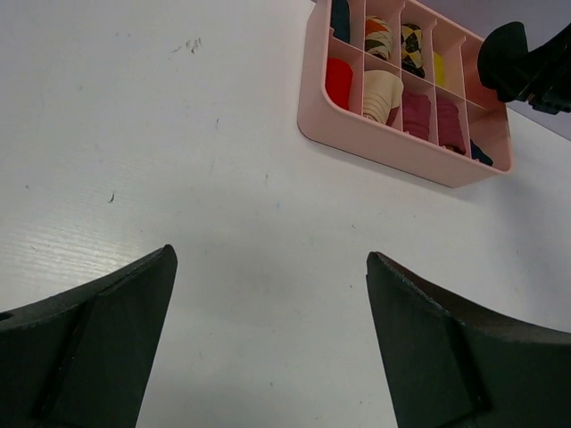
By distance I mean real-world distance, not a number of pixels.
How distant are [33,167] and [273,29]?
34.2cm

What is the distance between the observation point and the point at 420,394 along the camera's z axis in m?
0.093

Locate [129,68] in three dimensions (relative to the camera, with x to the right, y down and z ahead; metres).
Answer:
(-0.169, -0.162, 0.386)

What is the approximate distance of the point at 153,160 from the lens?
368 mm

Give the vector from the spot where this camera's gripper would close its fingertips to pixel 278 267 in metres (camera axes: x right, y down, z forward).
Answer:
(-0.001, 0.037, 0.240)

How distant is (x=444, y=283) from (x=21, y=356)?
0.495 meters

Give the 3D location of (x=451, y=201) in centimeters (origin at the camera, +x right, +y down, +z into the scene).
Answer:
(24.8, -2.4, 53.1)

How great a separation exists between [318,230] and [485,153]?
29.7cm

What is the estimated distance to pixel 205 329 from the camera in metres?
0.342

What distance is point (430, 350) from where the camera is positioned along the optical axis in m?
0.087

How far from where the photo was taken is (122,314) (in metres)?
0.104

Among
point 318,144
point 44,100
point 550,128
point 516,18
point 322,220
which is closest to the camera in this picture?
point 44,100

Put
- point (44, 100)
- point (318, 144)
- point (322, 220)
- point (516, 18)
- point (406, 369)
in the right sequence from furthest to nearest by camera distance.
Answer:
point (516, 18), point (318, 144), point (322, 220), point (44, 100), point (406, 369)

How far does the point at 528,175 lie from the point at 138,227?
654mm

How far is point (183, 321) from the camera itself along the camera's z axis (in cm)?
33.6

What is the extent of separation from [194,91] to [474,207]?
0.440 meters

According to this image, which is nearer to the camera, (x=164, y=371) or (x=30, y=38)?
(x=164, y=371)

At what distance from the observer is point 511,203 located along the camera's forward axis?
59.1cm

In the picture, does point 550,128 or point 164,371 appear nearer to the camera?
point 164,371

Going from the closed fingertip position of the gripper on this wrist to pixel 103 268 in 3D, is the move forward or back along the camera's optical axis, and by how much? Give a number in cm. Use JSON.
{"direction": "forward", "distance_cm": 17.3}

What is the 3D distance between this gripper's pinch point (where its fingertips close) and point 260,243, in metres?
0.241

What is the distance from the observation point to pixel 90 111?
1.166 feet

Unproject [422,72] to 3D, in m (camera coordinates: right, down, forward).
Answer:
(0.197, -0.206, 0.507)

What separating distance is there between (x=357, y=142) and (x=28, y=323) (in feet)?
1.361

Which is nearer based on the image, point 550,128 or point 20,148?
point 20,148

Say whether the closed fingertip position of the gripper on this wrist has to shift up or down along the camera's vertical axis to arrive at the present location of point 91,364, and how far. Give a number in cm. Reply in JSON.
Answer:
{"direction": "down", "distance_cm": 1.9}

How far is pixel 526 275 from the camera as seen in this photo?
553 mm
